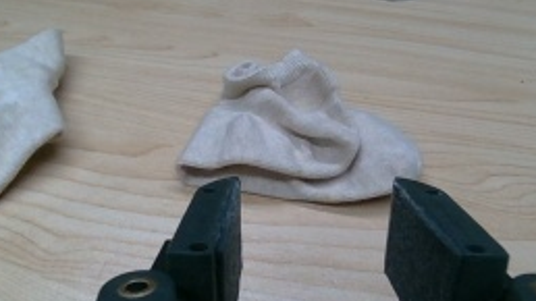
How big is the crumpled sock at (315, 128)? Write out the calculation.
Actual span: about 9.5 cm
Opposite edges: (208, 111), (413, 144)
Apparent span = sqrt((413 - 208)^2 + (144 - 111)^2) = 208 px
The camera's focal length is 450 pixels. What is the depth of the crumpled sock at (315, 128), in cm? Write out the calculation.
Distance = focal length * actual span / apparent span = 450 * 9.5 / 208 = 20.6 cm
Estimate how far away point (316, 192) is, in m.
0.189
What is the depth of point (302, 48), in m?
0.295
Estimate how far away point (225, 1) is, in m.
0.355
